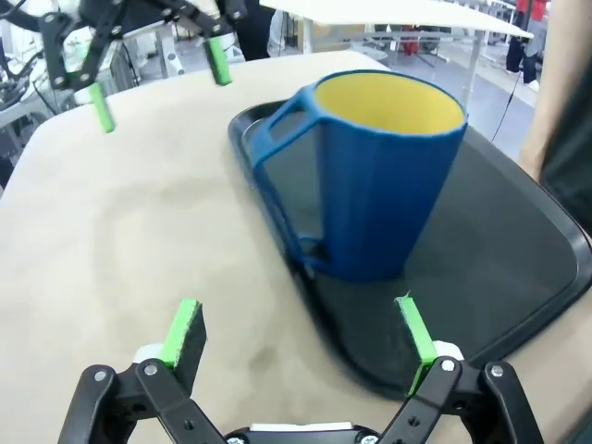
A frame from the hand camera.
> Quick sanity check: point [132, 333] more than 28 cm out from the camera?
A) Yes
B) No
B
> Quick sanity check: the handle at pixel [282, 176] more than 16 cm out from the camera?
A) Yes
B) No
A
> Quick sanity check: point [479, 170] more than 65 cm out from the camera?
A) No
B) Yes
A
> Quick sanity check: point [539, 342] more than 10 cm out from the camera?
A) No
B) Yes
B
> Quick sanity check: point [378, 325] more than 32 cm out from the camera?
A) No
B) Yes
A
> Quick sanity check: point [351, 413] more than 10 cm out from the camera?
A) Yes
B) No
A
